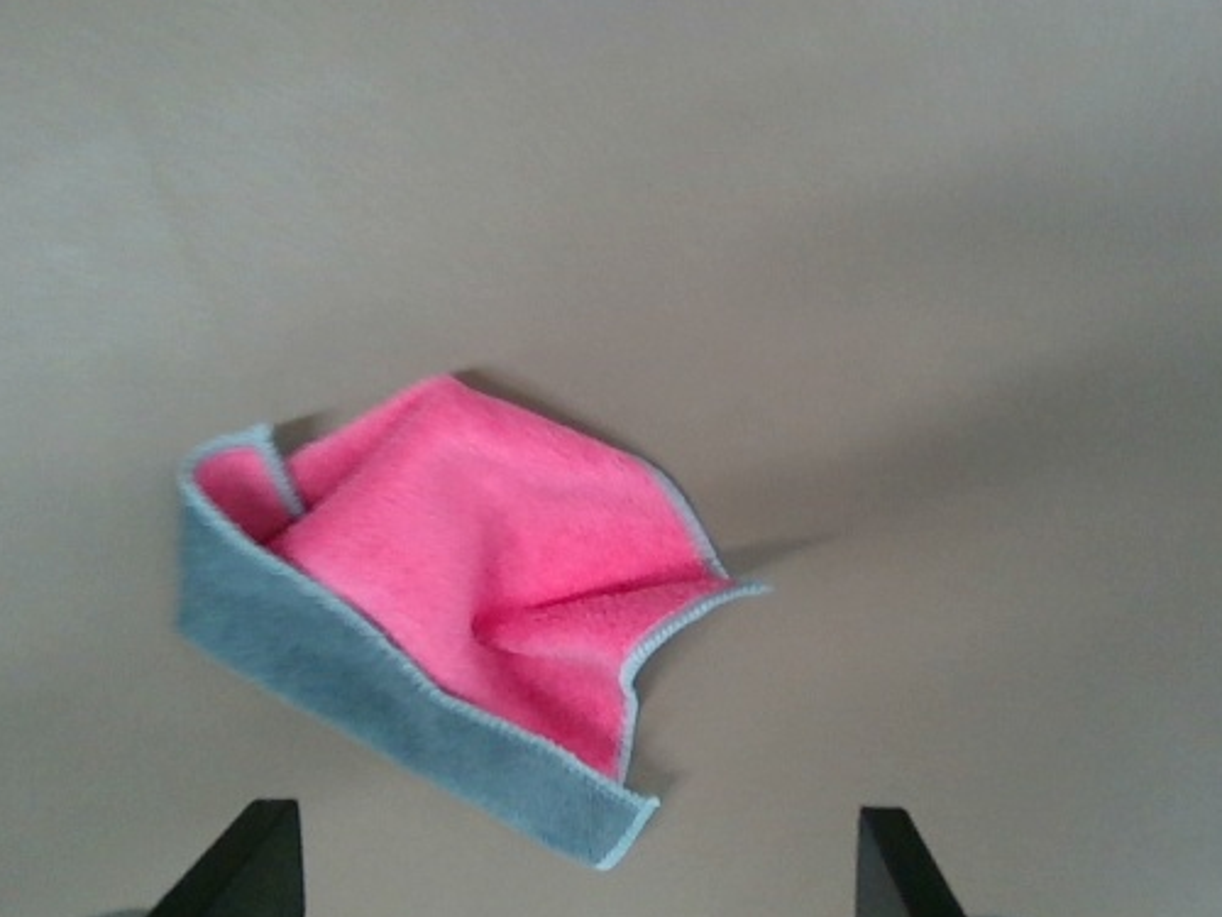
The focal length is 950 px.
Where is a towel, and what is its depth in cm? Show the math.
Position in the image: (458, 575)
Endpoints: (219, 441), (636, 676)
Span in the image = sqrt((636 - 219)^2 + (676 - 441)^2) = 479 px
Real span: about 15.8 cm
Depth = focal length * real span / span in the image = 950 * 15.8 / 479 = 31.3 cm
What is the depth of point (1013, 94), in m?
0.299
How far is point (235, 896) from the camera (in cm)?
12.5
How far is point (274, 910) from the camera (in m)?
0.139
